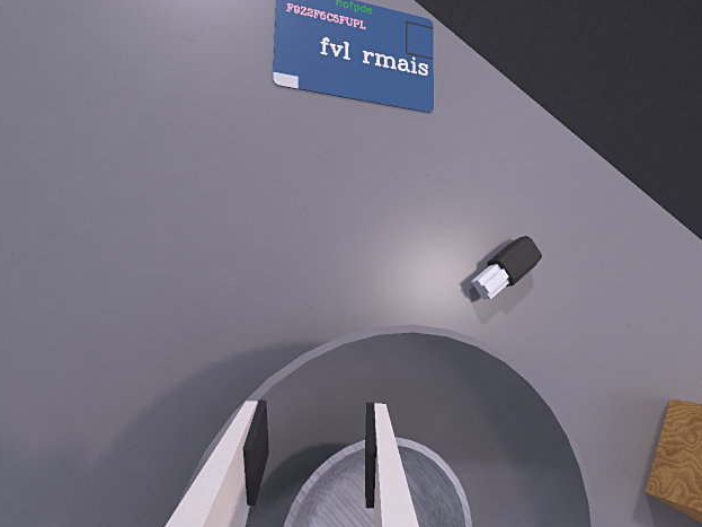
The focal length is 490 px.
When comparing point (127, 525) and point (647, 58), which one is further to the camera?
point (647, 58)

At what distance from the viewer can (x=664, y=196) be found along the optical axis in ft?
3.79

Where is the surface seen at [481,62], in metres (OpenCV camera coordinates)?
(0.074, -0.114, 0.274)

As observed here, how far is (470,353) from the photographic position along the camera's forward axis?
20.6 cm

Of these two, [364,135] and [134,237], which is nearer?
[134,237]

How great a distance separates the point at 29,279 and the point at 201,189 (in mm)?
75

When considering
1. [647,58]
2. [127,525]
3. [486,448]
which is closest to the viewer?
[127,525]

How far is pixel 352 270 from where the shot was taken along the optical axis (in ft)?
0.76

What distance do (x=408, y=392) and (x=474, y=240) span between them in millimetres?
88

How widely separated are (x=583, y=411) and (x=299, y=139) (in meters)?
0.21

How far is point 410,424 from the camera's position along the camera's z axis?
0.23 metres

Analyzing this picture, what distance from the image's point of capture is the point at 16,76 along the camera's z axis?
19.6 centimetres

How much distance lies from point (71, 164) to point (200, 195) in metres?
0.05

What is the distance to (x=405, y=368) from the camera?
8.48 inches

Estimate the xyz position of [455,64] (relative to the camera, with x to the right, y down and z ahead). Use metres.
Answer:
(0.058, -0.110, 0.268)

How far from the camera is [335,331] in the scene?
8.90 inches

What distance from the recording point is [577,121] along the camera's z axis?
1.10 metres
